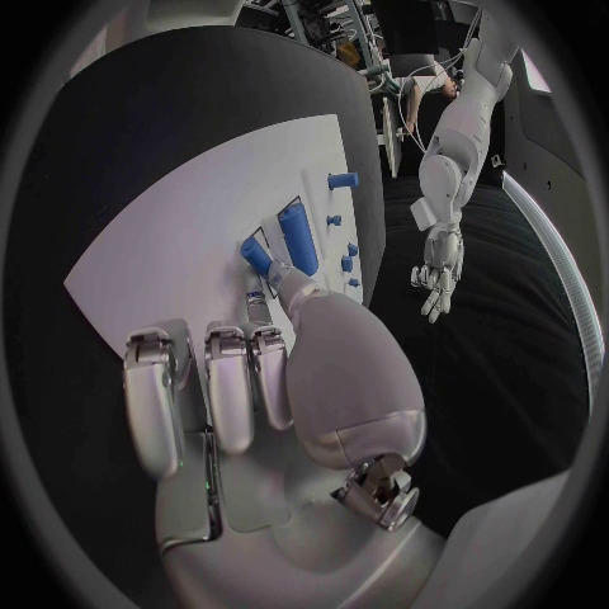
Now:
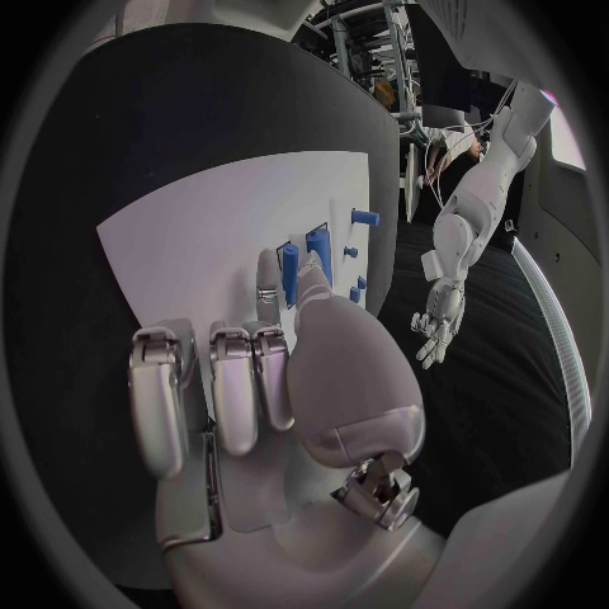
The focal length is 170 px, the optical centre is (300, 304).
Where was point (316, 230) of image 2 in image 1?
[289, 206]
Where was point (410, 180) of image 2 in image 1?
[389, 135]
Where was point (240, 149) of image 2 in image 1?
[191, 147]
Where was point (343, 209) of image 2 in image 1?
[317, 178]
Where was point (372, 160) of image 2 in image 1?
[343, 120]
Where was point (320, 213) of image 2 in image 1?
[291, 189]
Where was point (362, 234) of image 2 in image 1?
[343, 198]
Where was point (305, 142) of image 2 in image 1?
[263, 119]
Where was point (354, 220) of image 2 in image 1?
[332, 186]
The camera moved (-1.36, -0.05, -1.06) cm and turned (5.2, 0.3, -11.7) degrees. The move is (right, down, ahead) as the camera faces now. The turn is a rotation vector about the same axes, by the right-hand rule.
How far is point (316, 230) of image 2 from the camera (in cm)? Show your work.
In image 1: (289, 206)
Lens distortion: too large to triangulate
Estimated depth: about 17.6 cm
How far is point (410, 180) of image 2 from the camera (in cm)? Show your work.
In image 1: (389, 135)
Lens distortion: too large to triangulate
Estimated depth: about 123.9 cm
